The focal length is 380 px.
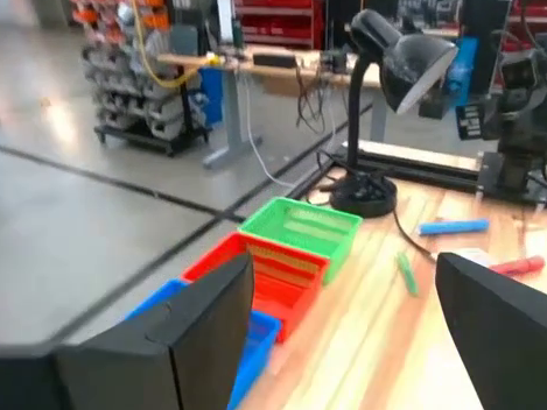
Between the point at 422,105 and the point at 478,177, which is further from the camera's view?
the point at 422,105

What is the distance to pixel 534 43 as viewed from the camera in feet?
1.68

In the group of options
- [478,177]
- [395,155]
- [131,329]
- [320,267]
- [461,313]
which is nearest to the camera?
[131,329]

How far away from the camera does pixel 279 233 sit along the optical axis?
62.4cm

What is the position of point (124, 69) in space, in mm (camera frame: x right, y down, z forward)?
(-1115, -1026, 2978)

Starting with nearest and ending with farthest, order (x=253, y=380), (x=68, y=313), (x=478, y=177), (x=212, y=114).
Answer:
(x=253, y=380)
(x=478, y=177)
(x=68, y=313)
(x=212, y=114)

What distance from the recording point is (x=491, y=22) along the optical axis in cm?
366.6

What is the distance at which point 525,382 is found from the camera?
0.212 ft

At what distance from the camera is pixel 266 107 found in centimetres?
421.6

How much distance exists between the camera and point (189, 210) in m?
2.43

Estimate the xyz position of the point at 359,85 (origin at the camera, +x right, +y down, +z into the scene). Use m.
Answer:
(0.145, -0.200, 0.620)

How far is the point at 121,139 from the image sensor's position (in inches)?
139.85

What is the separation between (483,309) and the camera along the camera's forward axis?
7.8cm

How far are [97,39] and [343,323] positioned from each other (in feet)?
10.68

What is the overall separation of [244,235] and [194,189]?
2216mm

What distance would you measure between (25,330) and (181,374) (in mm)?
1946

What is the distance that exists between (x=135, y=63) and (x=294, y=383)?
9.614ft

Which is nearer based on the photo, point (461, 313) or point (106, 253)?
point (461, 313)

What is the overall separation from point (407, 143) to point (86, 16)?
271.0cm

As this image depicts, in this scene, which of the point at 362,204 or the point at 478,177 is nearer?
the point at 362,204

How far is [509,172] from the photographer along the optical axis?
65.8cm

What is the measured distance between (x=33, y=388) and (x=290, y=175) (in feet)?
9.11

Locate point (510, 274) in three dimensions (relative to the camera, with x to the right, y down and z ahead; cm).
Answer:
(33.5, 9.8, 49.9)
